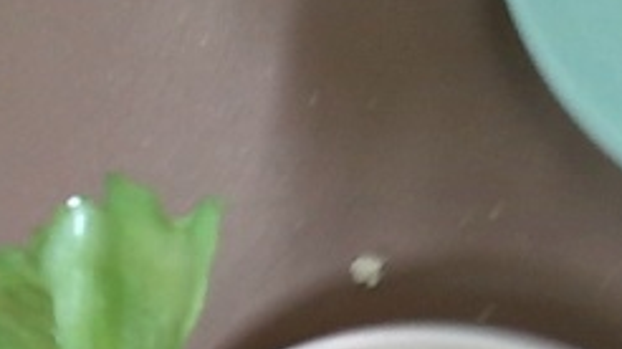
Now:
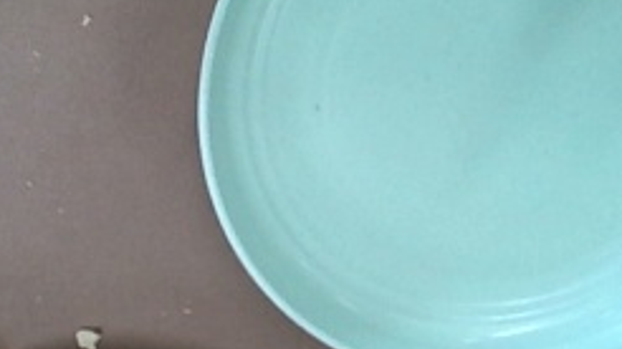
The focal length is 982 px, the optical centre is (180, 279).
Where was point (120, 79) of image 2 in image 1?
out of view
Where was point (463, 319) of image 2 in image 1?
out of view
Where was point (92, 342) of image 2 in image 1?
[372, 274]
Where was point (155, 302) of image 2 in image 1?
[450, 206]
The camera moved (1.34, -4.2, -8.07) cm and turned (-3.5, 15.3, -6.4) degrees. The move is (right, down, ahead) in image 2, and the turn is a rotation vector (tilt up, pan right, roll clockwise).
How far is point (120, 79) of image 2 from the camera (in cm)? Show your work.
In image 1: out of view, so can't triangulate
Estimated depth ≈ 32.9 cm
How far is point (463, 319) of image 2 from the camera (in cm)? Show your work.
In image 1: out of view, so can't triangulate
Estimated depth ≈ 34.8 cm
